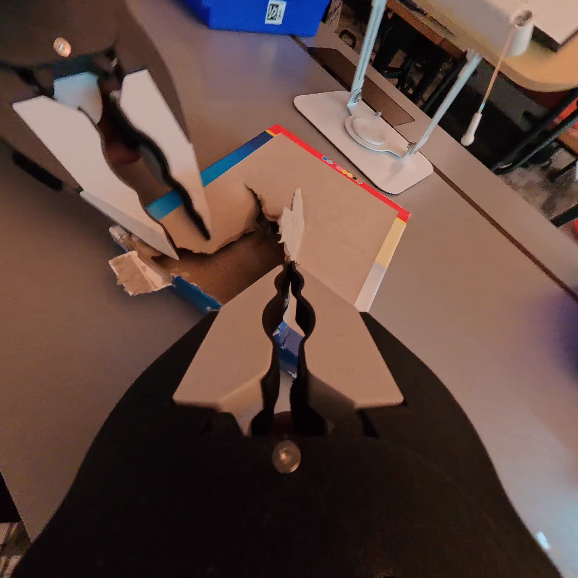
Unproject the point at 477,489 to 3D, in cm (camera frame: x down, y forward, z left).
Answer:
(4.0, 4.8, -3.8)

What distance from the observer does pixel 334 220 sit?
0.226 m

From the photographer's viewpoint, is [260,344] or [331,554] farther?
[260,344]

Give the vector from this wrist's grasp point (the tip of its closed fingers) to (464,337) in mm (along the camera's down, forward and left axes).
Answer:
(68, 110, -189)

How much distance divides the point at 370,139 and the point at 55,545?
18.44 inches

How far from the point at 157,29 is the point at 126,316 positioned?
0.448 meters

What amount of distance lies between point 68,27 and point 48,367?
181 millimetres

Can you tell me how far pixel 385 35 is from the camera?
4.610 ft

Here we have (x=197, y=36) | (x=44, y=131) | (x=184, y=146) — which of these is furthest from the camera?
(x=197, y=36)

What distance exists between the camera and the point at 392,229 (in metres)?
0.239

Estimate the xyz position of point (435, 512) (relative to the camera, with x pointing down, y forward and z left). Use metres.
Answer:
(0.039, 0.042, -0.026)

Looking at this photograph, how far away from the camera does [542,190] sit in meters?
2.592

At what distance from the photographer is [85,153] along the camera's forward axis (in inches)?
5.17

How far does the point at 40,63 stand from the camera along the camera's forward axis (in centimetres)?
11.4

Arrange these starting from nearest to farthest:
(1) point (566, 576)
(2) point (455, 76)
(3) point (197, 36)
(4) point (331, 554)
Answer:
(4) point (331, 554) < (1) point (566, 576) < (3) point (197, 36) < (2) point (455, 76)

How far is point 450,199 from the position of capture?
394mm

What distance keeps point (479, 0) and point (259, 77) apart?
28.5 cm

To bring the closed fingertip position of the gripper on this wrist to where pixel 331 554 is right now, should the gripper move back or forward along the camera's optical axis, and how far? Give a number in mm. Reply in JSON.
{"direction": "back", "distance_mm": 114}

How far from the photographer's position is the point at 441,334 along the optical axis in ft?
0.837

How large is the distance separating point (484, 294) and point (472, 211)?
170mm

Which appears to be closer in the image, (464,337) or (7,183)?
(7,183)

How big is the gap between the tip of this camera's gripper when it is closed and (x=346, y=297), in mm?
63

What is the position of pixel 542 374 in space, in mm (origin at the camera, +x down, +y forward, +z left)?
(96, 273, -285)

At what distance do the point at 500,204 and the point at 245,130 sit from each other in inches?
18.25

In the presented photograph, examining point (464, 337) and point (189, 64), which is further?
point (189, 64)

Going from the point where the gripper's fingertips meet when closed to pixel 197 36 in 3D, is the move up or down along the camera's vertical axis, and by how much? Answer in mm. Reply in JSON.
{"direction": "up", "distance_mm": 383}

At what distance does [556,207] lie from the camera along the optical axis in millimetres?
2495
